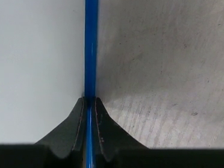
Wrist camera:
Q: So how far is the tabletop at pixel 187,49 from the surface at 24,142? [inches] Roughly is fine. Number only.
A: 6
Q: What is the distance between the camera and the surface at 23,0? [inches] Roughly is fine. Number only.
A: 5
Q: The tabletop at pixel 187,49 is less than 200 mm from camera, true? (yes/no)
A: Yes.
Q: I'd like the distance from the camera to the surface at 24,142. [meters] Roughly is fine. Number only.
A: 0.20
